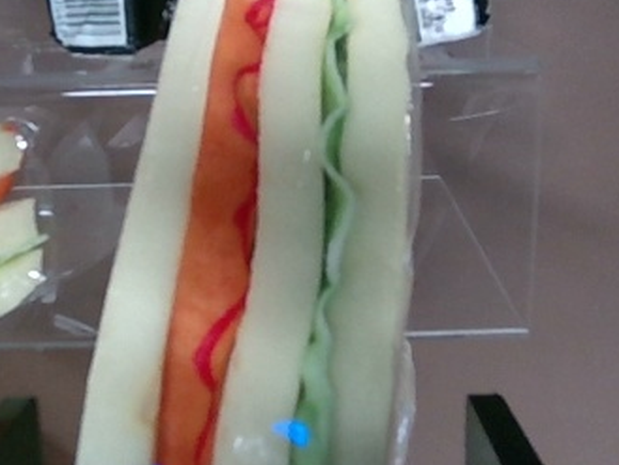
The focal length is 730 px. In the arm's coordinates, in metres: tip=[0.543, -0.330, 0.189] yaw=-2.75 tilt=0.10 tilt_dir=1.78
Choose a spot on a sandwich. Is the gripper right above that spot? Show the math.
Sandwich: pixel (236, 452)
Going straight down, the gripper lands at: (260, 402)
Error right in the image ≈ 0.000 m
Error up in the image ≈ 0.015 m, after correcting for the viewing angle (in raw pixels, the point is below the landing spot)
Image right, in the arm's axes = (cos(yaw), sin(yaw)) = (cos(-2.75), sin(-2.75)) = (-0.924, -0.382)
Image up, in the arm's axes = (-sin(yaw), cos(yaw)) = (0.382, -0.924)
Move = error right · image right + error up · image up = 0.000 · (-0.924, -0.382) + 0.015 · (0.382, -0.924) = (0.006, -0.014) m
Target = tip + move = (0.543, -0.330) + (0.006, -0.014) = (0.549, -0.344) m
Distance to move = √(0.006² + (-0.014)²) = 0.015 m
Lined up (within 0.02 m)? 0.015 < 0.02, so yes
